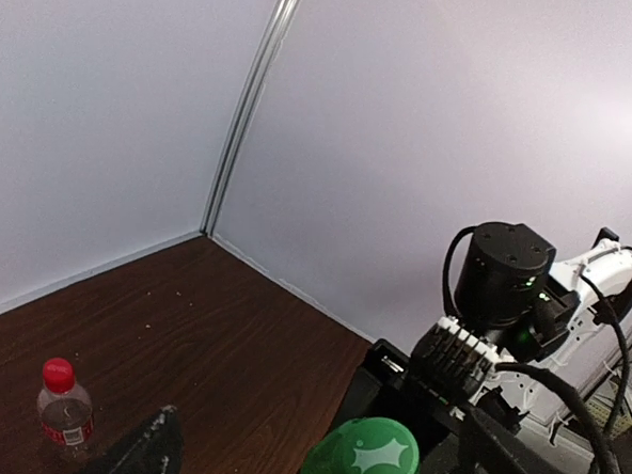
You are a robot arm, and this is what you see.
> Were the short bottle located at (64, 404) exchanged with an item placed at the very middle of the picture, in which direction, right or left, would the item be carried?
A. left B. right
A.
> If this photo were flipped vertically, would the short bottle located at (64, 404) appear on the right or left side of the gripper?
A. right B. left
B.
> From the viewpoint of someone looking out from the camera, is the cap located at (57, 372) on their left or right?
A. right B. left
B.
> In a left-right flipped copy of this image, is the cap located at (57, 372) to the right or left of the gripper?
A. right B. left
A.
